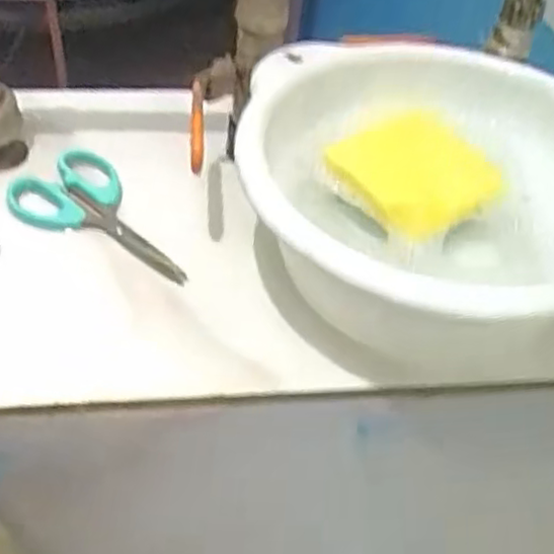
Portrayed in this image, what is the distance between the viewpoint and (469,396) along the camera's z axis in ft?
1.20

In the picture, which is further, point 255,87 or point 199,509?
point 199,509

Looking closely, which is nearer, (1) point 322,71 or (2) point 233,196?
(1) point 322,71

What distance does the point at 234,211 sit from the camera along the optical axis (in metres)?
0.44

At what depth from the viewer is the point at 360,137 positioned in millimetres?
413

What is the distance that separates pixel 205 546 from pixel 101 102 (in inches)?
12.45

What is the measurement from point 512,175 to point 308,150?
0.11m

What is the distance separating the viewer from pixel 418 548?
22.85 inches

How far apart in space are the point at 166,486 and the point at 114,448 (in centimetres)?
7.2

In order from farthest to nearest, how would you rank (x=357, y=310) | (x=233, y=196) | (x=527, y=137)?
(x=233, y=196), (x=527, y=137), (x=357, y=310)

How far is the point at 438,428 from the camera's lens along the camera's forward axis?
0.38 metres

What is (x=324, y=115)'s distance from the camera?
0.42m

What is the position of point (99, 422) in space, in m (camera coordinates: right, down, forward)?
(-0.084, 0.069, 0.342)

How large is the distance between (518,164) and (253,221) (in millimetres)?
152

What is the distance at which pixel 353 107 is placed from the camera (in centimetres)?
42.0

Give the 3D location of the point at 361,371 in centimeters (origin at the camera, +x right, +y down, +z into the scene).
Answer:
(4.2, 4.7, 35.8)

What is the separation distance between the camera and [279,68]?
1.315 ft

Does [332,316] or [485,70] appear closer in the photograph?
[332,316]

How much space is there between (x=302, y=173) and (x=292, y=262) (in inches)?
2.44

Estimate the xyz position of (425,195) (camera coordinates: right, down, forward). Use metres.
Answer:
(0.079, -0.043, 0.384)

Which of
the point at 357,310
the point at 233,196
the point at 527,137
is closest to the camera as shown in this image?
the point at 357,310

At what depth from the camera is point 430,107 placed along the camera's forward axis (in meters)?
0.42

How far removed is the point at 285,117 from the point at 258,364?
0.14 meters
